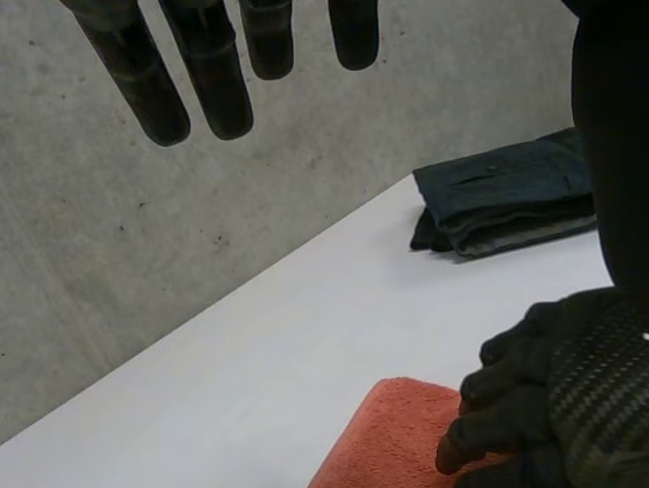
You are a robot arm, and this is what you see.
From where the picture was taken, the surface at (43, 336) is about 634 mm away.
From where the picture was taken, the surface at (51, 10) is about 623 mm away.
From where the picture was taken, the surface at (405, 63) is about 976 mm away.
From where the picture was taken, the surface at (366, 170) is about 930 mm away.
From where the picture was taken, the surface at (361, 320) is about 541 mm away.
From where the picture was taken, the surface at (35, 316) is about 629 mm away.
